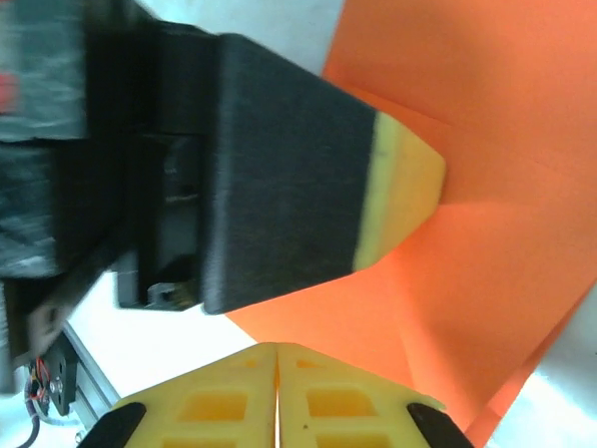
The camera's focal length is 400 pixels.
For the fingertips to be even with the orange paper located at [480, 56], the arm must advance 4.1 centimetres.
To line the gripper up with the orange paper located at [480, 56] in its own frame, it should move 5.3 centimetres to the right and 6.4 centimetres up.
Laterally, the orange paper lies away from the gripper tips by 5.3 centimetres to the right.
